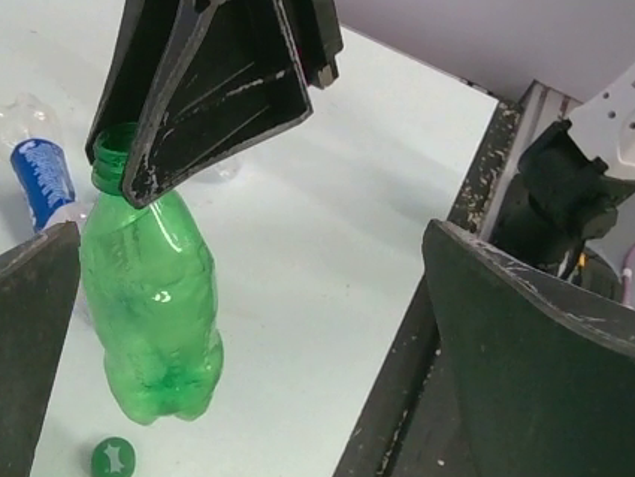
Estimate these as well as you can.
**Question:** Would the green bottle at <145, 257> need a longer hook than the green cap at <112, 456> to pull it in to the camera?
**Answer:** No

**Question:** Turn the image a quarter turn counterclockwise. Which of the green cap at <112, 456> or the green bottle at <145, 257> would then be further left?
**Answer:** The green bottle

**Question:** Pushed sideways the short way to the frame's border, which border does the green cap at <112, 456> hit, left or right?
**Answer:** Left

